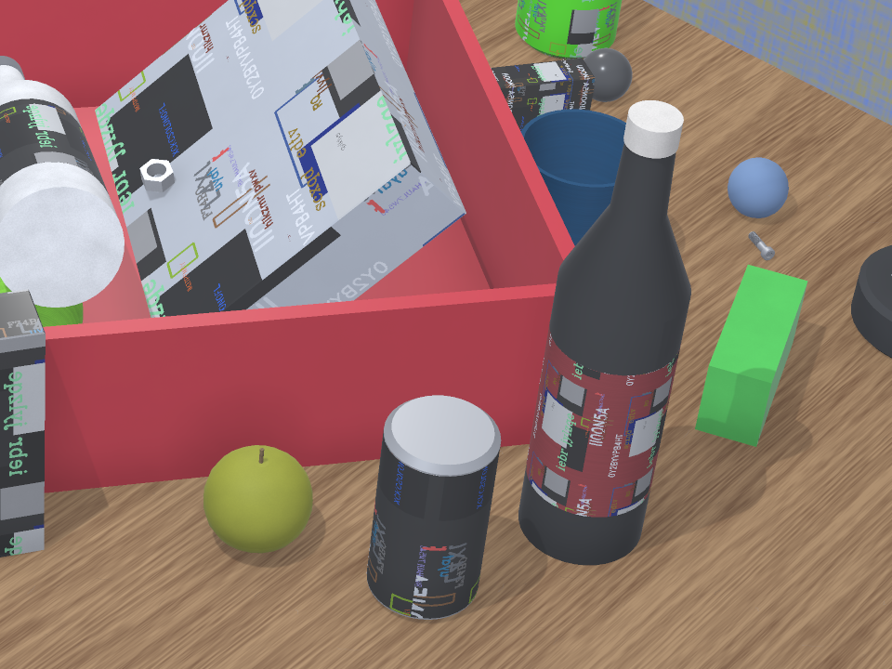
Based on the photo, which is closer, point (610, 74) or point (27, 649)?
point (27, 649)

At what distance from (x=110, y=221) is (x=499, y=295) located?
235 millimetres

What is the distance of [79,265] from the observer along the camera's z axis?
5.004 ft

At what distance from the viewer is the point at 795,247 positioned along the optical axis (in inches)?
72.04

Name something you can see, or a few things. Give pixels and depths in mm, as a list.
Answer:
- box (276, 160): 1635 mm
- nut (157, 169): 1692 mm

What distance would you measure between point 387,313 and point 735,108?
1.672ft

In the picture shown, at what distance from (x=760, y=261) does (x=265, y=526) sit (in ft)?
1.551

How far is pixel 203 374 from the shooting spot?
153.5 cm

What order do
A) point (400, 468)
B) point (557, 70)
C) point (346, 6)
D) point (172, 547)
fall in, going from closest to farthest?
1. point (400, 468)
2. point (172, 547)
3. point (346, 6)
4. point (557, 70)

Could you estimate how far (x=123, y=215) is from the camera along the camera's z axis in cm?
177.5

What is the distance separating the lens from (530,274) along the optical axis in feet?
5.456

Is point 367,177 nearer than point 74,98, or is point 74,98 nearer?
point 367,177

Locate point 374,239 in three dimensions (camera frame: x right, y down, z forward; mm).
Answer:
(-43, -58, 1583)

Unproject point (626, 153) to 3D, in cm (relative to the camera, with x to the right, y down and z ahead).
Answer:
(9.7, -9.7, 141.0)

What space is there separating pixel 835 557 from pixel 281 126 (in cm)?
43.7

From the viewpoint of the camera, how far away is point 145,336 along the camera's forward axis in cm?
150.5

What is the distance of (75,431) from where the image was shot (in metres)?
1.538

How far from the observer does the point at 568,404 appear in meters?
1.494
